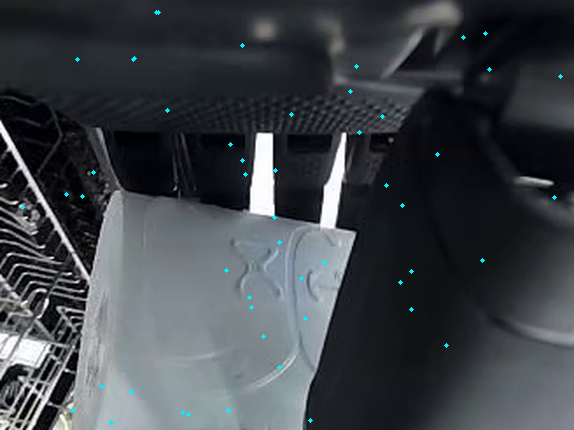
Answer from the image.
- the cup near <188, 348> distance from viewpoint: 10.4 cm.
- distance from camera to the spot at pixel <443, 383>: 5.0 cm.
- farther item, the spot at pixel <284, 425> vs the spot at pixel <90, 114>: The spot at pixel <284, 425>.
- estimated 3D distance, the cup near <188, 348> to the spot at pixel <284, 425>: 2.6 cm.
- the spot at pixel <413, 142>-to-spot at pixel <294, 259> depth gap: 6.5 cm.
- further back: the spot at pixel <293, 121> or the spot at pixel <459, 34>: The spot at pixel <293, 121>.
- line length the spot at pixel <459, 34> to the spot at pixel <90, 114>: 5.3 cm.
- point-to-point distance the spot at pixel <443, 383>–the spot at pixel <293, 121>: 4.6 cm.
